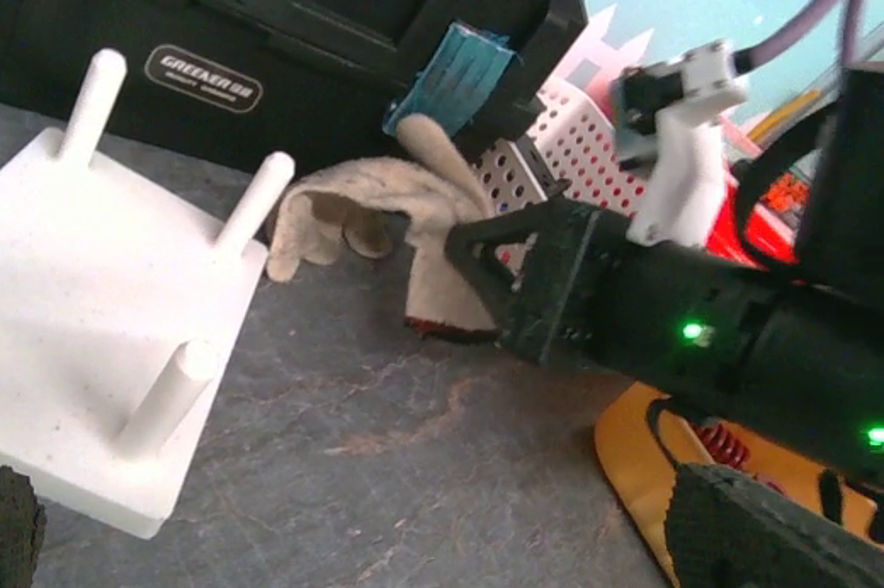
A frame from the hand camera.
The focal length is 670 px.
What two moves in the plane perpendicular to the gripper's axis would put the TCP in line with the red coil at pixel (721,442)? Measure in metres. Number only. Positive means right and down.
0.241, 0.206

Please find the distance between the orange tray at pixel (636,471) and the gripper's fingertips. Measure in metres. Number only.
0.325

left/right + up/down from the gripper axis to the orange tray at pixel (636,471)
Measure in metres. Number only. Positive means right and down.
0.155, 0.177

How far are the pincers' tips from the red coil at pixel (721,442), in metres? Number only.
0.428

